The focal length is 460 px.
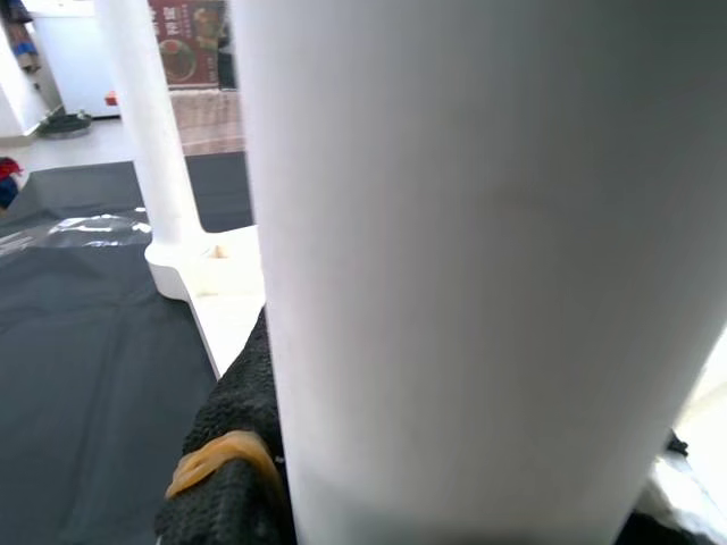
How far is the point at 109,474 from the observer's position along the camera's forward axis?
0.199 meters

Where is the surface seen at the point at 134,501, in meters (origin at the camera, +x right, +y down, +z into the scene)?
(-0.096, 0.096, 0.189)

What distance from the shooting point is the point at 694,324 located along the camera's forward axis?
0.178 feet

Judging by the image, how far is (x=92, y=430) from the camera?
0.219 metres

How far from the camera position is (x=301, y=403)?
0.217ft

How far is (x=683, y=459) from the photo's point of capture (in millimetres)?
71

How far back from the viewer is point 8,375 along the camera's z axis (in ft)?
0.815

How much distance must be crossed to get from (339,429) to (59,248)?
1.292ft

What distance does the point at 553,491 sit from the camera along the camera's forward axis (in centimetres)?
6.3

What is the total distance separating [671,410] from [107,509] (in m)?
0.208

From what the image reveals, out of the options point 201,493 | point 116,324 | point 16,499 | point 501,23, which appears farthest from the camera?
point 116,324

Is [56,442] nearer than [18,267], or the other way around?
[56,442]

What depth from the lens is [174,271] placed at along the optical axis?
0.269 meters

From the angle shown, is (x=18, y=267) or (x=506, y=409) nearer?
(x=506, y=409)

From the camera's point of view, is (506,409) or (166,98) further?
(166,98)

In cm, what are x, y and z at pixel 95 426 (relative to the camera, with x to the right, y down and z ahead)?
(-13.1, 7.6, 22.1)

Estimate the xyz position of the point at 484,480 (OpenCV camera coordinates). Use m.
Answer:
(0.016, 0.029, 0.062)

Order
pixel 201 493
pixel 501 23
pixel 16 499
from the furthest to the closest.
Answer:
pixel 16 499
pixel 201 493
pixel 501 23

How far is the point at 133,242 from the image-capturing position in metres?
0.379

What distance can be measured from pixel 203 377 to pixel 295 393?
0.204m

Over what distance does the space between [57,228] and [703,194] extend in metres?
0.466

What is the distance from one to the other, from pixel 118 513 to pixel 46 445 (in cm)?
5.8

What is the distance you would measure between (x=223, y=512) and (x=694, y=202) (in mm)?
70
